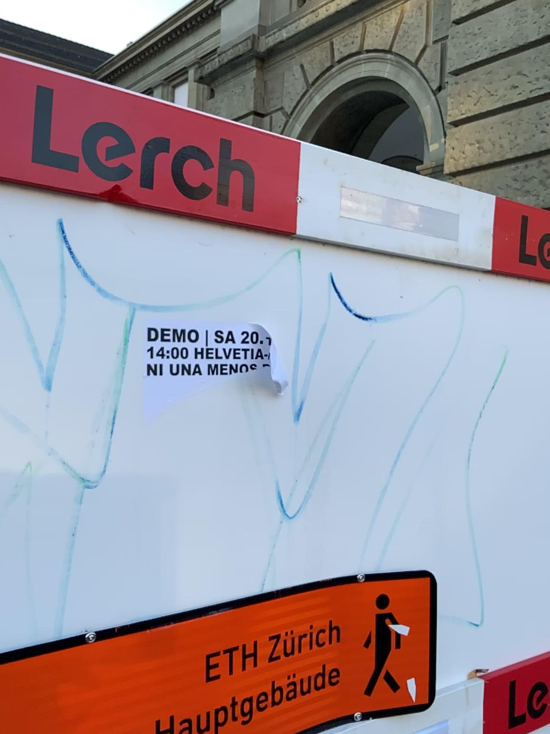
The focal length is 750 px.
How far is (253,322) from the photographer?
118cm

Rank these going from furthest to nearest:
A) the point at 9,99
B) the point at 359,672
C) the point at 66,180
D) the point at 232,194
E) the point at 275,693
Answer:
the point at 359,672
the point at 275,693
the point at 232,194
the point at 66,180
the point at 9,99

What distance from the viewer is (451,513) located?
147 centimetres

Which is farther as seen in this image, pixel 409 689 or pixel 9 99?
pixel 409 689

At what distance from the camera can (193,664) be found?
3.61 feet

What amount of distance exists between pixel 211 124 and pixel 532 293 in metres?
0.87

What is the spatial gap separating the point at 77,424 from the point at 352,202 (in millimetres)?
597

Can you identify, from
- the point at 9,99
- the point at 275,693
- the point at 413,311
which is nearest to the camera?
the point at 9,99

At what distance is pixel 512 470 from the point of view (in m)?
1.60

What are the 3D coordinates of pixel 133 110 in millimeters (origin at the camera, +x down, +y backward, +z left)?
(-348, -1013, 191)

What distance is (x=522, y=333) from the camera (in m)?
1.64

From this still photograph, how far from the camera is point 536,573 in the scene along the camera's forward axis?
165 centimetres

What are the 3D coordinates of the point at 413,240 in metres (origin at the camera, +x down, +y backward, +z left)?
(-0.23, -1.36, -0.25)

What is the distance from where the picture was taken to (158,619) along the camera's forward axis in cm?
107

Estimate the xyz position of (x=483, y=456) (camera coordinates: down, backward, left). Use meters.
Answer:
(0.18, -1.54, -0.43)

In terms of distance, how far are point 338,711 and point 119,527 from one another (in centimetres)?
54

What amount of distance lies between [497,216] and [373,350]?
0.46 m

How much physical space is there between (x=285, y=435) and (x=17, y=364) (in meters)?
0.45

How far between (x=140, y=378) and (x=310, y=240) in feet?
1.24

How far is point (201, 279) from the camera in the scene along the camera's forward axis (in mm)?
1115

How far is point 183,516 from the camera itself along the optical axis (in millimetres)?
1104

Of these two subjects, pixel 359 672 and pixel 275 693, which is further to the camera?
pixel 359 672
